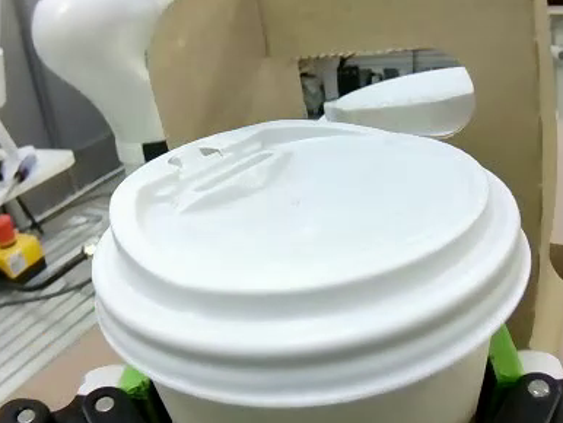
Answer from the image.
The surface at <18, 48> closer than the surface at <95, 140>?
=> yes
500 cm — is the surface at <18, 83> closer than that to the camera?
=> yes
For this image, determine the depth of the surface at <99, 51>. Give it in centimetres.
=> approximately 54.4 cm
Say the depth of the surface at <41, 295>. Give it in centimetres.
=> approximately 70.5 cm
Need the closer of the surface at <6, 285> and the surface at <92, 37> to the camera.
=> the surface at <92, 37>
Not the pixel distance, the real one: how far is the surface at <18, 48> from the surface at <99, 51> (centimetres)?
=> approximately 278.3 cm
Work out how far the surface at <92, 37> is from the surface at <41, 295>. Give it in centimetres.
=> approximately 38.1 cm
